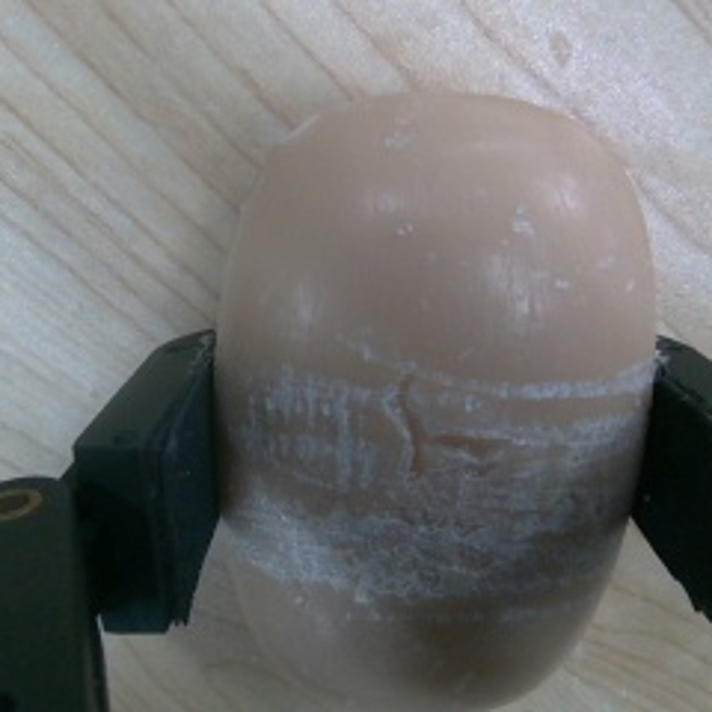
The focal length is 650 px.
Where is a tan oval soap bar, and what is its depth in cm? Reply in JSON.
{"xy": [437, 318], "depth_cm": 6.7}
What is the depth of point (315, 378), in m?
0.070
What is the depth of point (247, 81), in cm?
8.8
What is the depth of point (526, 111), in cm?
7.1
